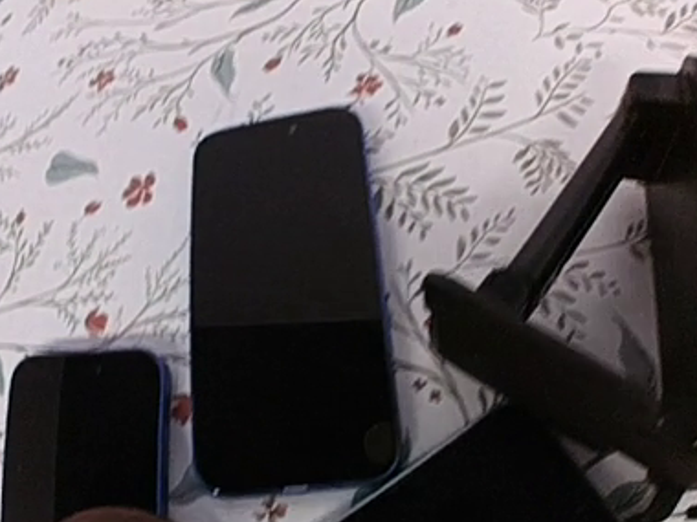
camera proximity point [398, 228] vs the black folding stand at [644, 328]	The black folding stand at [644, 328]
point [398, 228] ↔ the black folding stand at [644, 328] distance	97 mm
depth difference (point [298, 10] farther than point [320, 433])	97 mm
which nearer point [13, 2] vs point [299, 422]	Point [299, 422]
